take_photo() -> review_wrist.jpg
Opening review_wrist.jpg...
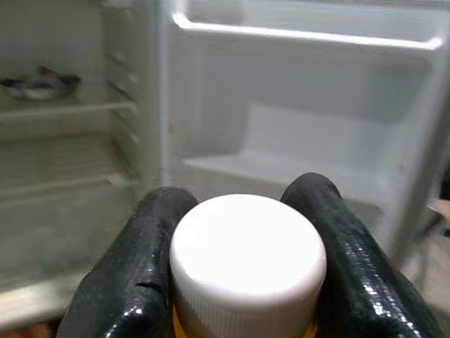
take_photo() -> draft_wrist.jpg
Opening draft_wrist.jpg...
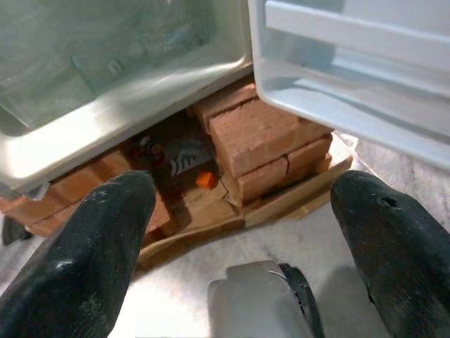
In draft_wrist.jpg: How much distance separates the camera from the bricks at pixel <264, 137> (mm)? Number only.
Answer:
446
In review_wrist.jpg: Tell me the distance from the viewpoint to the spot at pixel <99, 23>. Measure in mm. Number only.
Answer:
870
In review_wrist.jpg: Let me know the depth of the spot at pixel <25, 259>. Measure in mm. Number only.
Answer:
783
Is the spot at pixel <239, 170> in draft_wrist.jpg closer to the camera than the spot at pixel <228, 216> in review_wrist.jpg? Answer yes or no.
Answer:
No.
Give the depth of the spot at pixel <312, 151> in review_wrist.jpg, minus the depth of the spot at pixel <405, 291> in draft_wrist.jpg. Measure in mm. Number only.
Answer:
499
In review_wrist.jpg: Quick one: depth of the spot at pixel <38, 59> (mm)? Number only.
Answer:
843
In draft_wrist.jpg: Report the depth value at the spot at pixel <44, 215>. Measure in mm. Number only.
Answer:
481
